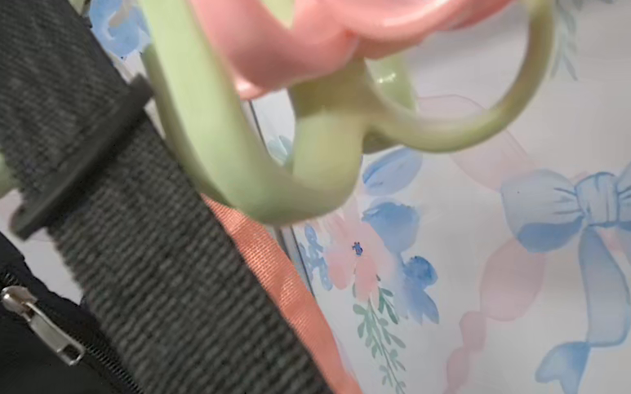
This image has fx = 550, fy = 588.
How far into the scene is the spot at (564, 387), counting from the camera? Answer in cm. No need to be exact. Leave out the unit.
38
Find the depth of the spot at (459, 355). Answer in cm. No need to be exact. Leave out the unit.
47
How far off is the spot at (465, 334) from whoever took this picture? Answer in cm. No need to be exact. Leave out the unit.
45
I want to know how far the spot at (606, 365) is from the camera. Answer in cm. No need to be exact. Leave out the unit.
35
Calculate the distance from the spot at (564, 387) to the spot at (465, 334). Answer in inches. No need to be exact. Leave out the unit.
4
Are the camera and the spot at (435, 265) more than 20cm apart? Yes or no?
yes
